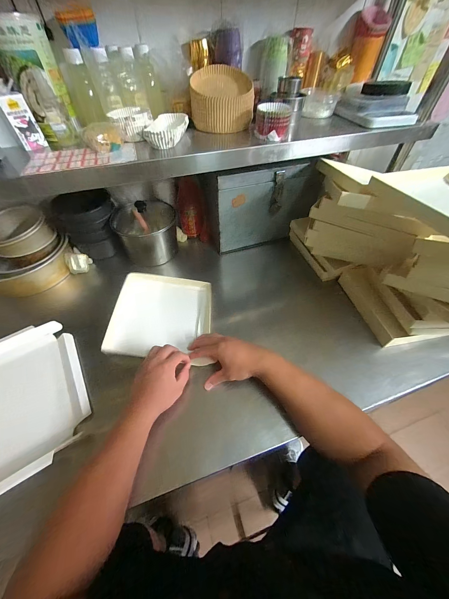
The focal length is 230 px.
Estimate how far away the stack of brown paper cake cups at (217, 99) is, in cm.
53.7
